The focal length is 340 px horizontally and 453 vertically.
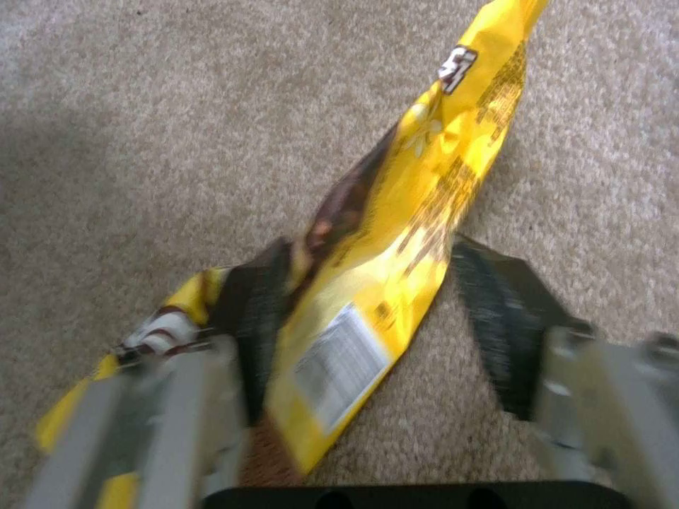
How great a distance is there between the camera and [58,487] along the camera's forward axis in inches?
2.37

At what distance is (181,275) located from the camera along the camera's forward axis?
0.18 meters

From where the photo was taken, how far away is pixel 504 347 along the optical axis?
0.09 meters

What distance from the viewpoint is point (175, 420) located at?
67 mm

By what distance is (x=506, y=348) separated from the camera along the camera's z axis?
0.306 feet

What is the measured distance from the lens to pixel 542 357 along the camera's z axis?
3.41 inches
